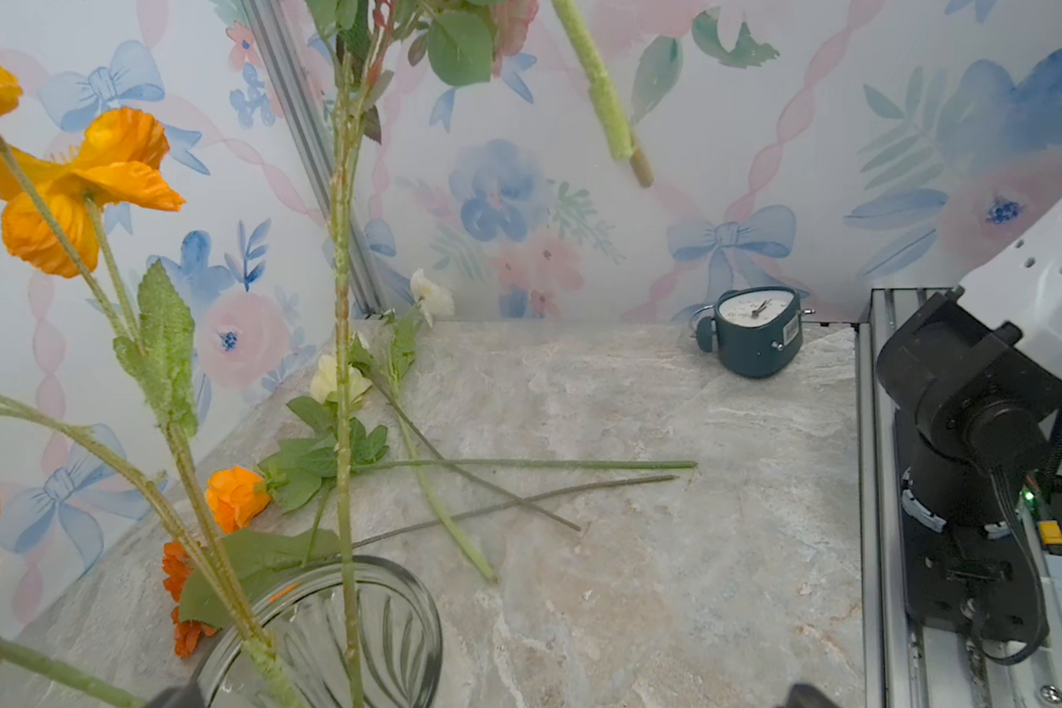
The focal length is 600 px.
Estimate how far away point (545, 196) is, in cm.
77.4
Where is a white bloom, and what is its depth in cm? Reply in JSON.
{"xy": [434, 298], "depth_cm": 84.0}
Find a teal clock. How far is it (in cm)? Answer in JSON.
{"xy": [747, 327], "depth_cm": 58.4}
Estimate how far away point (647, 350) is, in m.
0.682
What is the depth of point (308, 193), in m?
0.886
